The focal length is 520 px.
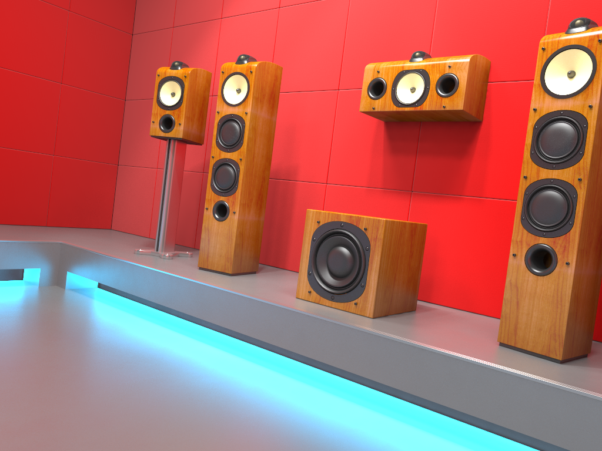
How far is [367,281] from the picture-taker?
6.18 ft

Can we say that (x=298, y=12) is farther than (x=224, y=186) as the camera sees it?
Yes

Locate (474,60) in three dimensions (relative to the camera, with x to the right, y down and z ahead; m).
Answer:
(0.70, -0.67, 2.12)

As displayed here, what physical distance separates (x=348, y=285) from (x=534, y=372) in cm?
72

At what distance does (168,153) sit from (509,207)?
175 centimetres

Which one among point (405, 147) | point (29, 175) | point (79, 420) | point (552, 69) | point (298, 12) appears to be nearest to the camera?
point (79, 420)

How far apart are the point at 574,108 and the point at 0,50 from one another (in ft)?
10.8

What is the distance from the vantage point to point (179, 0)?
11.9 ft

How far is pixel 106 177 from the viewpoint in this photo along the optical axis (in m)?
3.96

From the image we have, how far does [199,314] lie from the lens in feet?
7.14

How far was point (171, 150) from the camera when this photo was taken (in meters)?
2.81

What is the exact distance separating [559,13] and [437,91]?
0.56m

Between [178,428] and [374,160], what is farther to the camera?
[374,160]

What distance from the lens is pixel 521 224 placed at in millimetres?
1658

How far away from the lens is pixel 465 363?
4.82ft

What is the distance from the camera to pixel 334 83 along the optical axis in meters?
2.77

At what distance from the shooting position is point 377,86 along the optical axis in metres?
2.38

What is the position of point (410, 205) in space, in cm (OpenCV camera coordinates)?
(52, -9, 247)

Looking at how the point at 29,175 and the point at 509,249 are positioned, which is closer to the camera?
the point at 509,249

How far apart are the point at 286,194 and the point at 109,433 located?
183 centimetres

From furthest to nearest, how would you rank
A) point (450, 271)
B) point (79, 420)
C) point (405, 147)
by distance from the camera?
point (405, 147) > point (450, 271) > point (79, 420)

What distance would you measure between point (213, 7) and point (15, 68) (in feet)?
4.39

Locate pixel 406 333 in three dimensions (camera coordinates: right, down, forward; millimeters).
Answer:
(344, 352, 1701)
